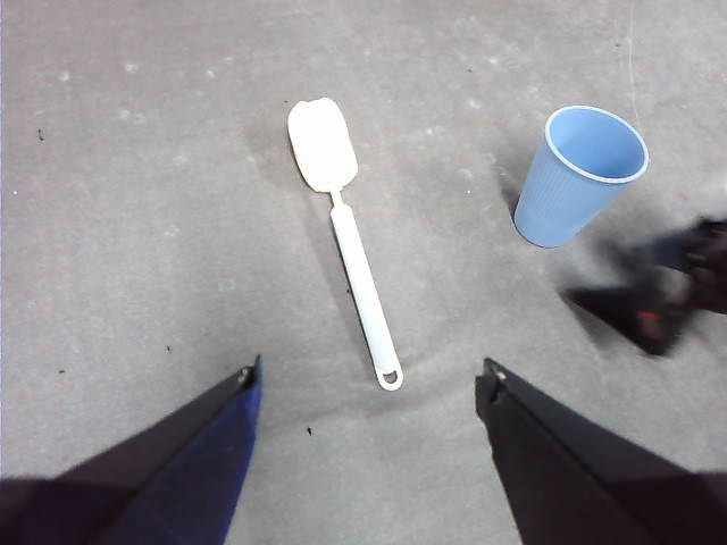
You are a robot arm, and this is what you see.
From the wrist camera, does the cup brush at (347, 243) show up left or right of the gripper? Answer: Left
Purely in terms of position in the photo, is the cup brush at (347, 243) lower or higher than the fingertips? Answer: Higher
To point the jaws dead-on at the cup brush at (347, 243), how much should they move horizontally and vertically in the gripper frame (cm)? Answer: Left by 2.1 cm and down by 5.7 cm
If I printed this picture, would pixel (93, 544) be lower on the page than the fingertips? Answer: Yes
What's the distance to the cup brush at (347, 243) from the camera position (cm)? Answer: Approx. 43.7 cm
